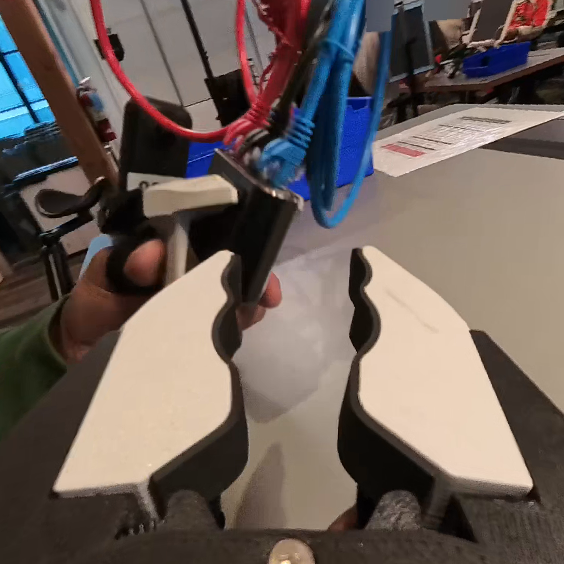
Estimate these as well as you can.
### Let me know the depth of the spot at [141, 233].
22.3 centimetres.

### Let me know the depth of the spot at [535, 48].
325.1 centimetres.

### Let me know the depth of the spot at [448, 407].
7.3 centimetres.

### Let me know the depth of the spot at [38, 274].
372.7 centimetres.

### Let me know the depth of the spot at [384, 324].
9.4 centimetres.

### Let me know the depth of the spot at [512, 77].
204.4 centimetres.

